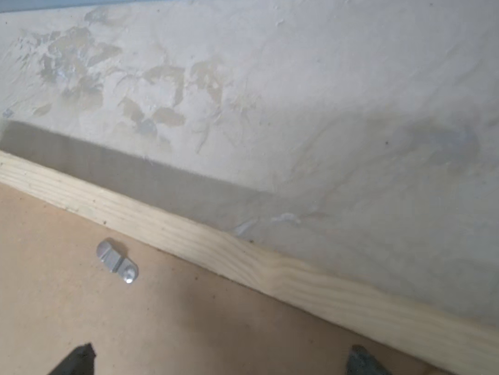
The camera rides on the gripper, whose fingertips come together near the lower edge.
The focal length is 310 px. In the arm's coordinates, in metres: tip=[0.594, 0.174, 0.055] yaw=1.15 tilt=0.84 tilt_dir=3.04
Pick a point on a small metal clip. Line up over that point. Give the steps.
Small metal clip: pixel (116, 261)
Going straight down, the gripper lands at: (239, 354)
Gap right in the picture ~ -0.058 m
Gap up in the picture ~ 0.036 m
Picture right, in the arm's axes = (cos(yaw), sin(yaw)) = (cos(1.15), sin(1.15)) = (0.408, 0.913)
Picture up, in the arm's axes = (-sin(yaw), cos(yaw)) = (-0.913, 0.408)
Move = gap right * picture right + gap up * picture up = -0.058 * (0.408, 0.913) + 0.036 * (-0.913, 0.408) = (-0.057, -0.038) m
New position = tip + move = (0.594, 0.174) + (-0.057, -0.038) = (0.537, 0.136) m
Length of the move = sqrt((-0.057)**2 + (-0.038)**2) = 0.069 m
Lined up already (within 0.02 m)? 0.069 >= 0.02, so no
